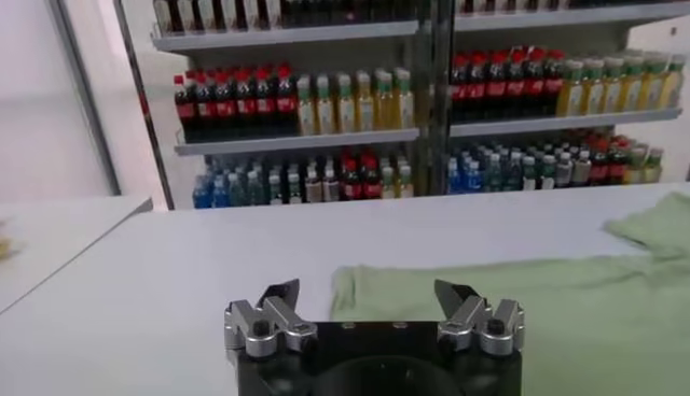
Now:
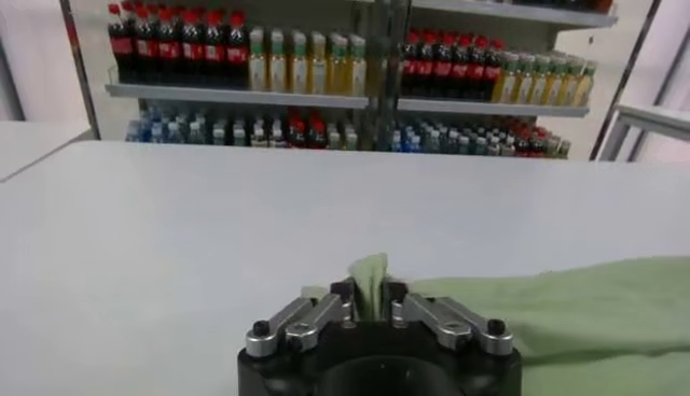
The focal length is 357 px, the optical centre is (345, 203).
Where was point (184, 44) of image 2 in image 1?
[238, 101]
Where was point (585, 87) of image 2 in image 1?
[674, 85]
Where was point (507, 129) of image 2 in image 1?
[579, 143]
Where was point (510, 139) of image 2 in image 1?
[584, 153]
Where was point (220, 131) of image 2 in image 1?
[276, 178]
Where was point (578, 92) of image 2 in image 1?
[664, 91]
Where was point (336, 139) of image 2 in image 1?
[390, 173]
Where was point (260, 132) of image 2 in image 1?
[313, 175]
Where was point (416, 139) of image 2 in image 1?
[475, 164]
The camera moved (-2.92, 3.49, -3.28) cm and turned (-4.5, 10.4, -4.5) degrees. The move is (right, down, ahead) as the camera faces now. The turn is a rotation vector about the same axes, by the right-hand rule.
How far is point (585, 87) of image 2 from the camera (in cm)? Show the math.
In image 1: (674, 85)
Lens distortion: small
Without the rotation = (674, 85) rotated by (4.5, -10.4, 4.5) degrees = (584, 93)
Parallax in y = 93 − 87 = 6 px, too small to triangulate
Depth by eye ≈ 148.6 cm
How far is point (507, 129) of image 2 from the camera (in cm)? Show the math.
In image 1: (579, 143)
Lens distortion: small
Without the rotation = (579, 143) rotated by (4.5, -10.4, 4.5) degrees = (502, 136)
Parallax in y = 136 − 129 = 7 px, too small to triangulate
Depth by eye ≈ 163.7 cm
